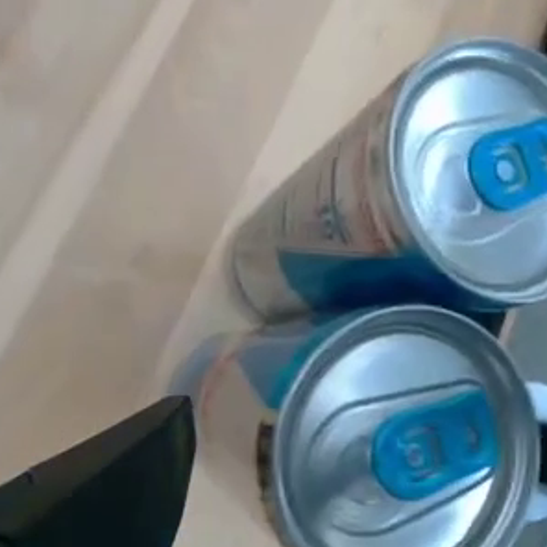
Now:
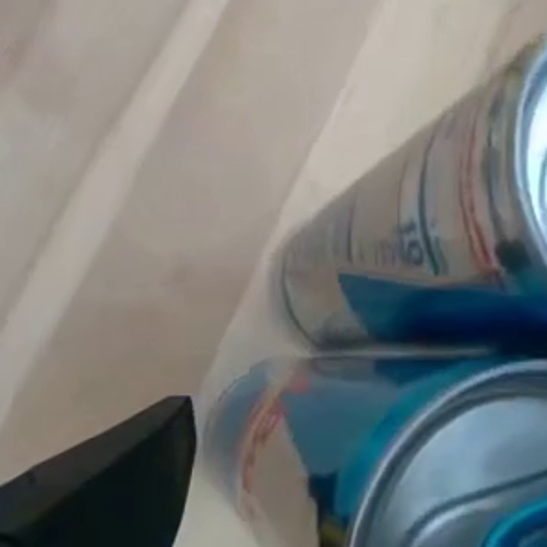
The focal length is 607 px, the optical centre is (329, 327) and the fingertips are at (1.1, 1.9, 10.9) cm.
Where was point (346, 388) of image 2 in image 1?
[277, 337]
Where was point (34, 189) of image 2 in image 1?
[10, 180]
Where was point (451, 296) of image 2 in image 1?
[358, 266]
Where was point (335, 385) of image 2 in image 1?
[270, 337]
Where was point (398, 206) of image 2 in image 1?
[317, 193]
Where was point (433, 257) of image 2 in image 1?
[341, 232]
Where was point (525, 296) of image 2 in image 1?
[403, 259]
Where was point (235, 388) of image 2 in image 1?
[194, 357]
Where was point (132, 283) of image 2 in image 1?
[99, 264]
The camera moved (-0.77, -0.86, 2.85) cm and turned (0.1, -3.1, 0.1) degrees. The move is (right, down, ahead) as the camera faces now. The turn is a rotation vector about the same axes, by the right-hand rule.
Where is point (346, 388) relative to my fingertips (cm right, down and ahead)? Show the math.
Same point in image 1: (277, 337)
Lens distortion: small
Corrected for the turn = (277, 337) rotated by (-0.1, 3.1, -0.1) degrees = (310, 338)
Shift in y = 338 - 388 = -50 px
Pixels from centre = 338 - 327 = 11 px
Depth = (focal length * move down - pixels from centre * move ahead) / shift = (607 * (-0.86) - 11 * 2.85) / (-50) = (-522.02 - 31.35) / (-50) = -553.37 / (-50) = 11.1 cm
Right of the camera = (x - centre x) * depth / focal length = (346 - 329) * 11.1 / 607 = 0.3 cm
Down from the camera = (y - centre y) * depth / focal length = (388 - 327) * 11.1 / 607 = 1.1 cm
From the fingertips = (right, down, depth) - fingertips = (0.3, 1.1, 11.1) - (1.1, 1.9, 10.9) = (-0.8, -0.8, 0.2) cm
Would the fingertips close on that exact spot? yes
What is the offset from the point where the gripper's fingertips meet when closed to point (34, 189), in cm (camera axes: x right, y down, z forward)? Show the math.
Same point in image 1: (10, 180)
Lens distortion: small
Corrected for the turn = (10, 180) rotated by (-0.1, 3.1, -0.1) degrees = (51, 185)
Shift in x = 51 - 34 = 17 px
Pixels from centre = 51 - 329 = -278 px
Depth = (focal length * move right - pixels from centre * move ahead) / shift = (607 * (-0.77) - (-278) * 2.85) / 17 = (-467.39 - (-792.3)) / 17 = 324.91 / 17 = 19.1 cm
Right of the camera = (x - centre x) * depth / focal length = (34 - 329) * 19.1 / 607 = -9.3 cm
Down from the camera = (y - centre y) * depth / focal length = (189 - 327) * 19.1 / 607 = -4.3 cm
From the fingertips = (right, down, depth) - fingertips = (-9.3, -4.3, 19.1) - (1.1, 1.9, 10.9) = (-10.4, -6.2, 8.2) cm
Would the fingertips close on that exact spot? no
